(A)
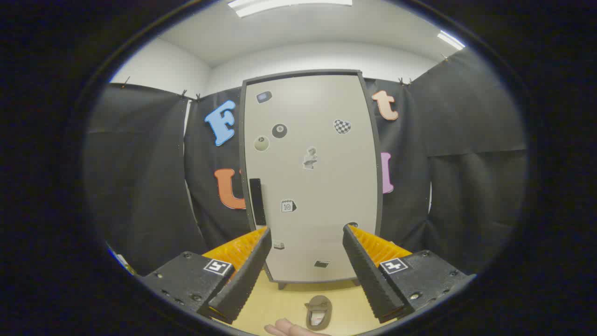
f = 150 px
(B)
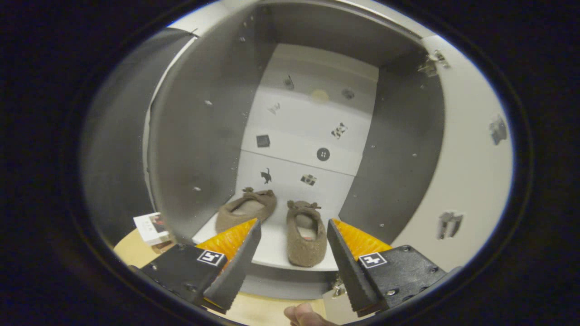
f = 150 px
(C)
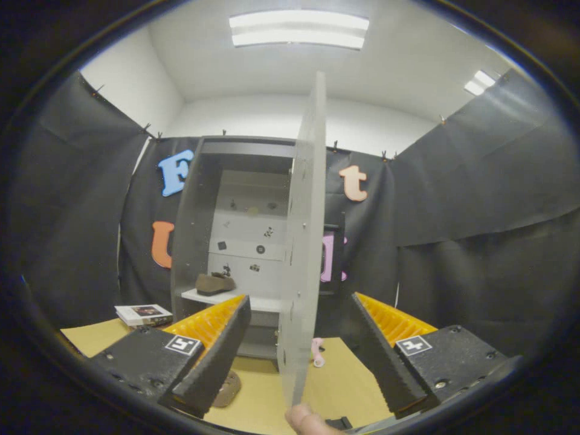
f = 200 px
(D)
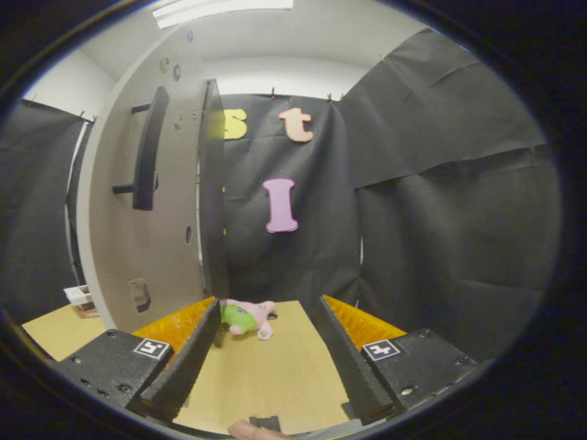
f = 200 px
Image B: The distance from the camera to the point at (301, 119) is 37.4cm.
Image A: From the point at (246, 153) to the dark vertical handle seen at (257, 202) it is 16.8cm.
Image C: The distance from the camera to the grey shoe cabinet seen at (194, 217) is 65.3cm.
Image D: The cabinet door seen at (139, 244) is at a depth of 22.1cm.
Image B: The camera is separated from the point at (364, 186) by 34.0cm.
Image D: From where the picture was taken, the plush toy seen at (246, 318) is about 56.2cm away.
